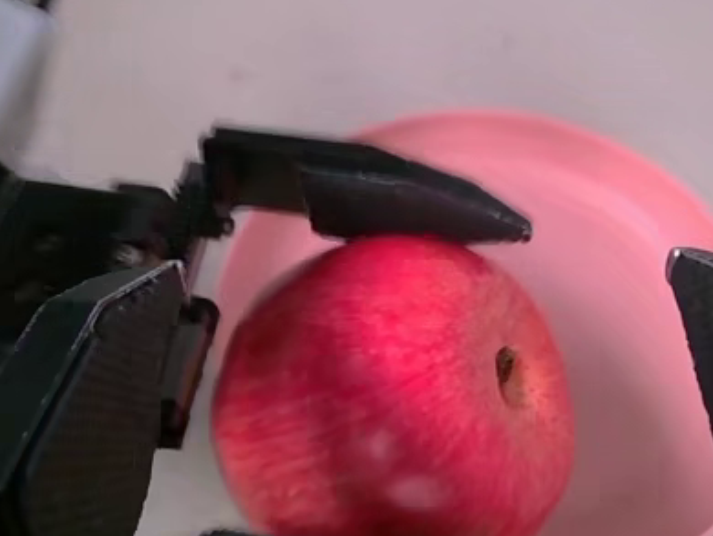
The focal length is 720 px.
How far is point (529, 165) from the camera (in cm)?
30.6
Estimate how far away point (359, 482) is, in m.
0.126
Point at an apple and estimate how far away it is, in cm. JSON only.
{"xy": [392, 416], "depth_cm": 12.8}
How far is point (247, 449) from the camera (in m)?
0.134
